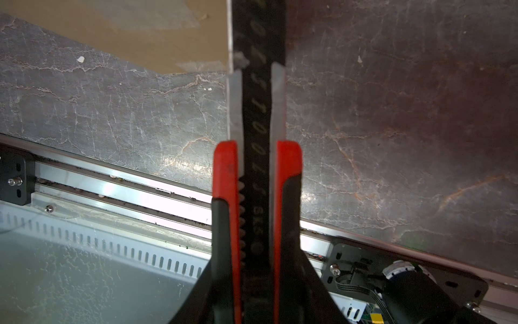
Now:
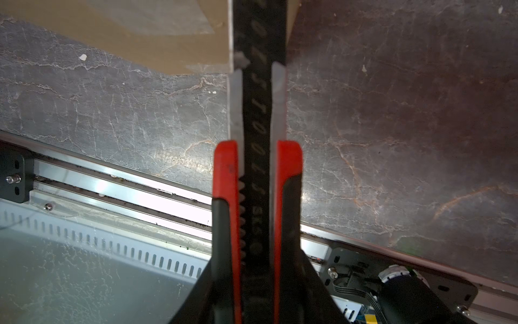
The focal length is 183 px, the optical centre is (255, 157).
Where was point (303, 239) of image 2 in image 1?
[303, 236]
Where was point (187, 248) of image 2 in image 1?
[186, 247]
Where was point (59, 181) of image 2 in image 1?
[60, 183]
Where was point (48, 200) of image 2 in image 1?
[50, 202]
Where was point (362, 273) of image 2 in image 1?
[365, 269]
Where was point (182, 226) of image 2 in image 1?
[181, 225]
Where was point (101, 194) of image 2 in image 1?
[101, 195]
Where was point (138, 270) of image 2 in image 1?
[139, 270]
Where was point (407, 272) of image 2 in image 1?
[412, 268]
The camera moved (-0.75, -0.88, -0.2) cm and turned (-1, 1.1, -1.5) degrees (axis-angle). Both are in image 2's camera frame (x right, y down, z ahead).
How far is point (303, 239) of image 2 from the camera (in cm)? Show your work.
In image 1: (303, 236)
Lens distortion: small
With the camera's turn undone = (303, 236) rotated by (1, -1.1, 1.5) degrees = (297, 233)
Parallax in x = 297 - 303 = -6 px, too small to triangulate
Depth ≈ 24.8 cm
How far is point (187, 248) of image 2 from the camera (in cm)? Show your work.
In image 1: (186, 247)
Lens distortion: small, but non-square pixels can throw off triangulation
Depth ≈ 25.6 cm
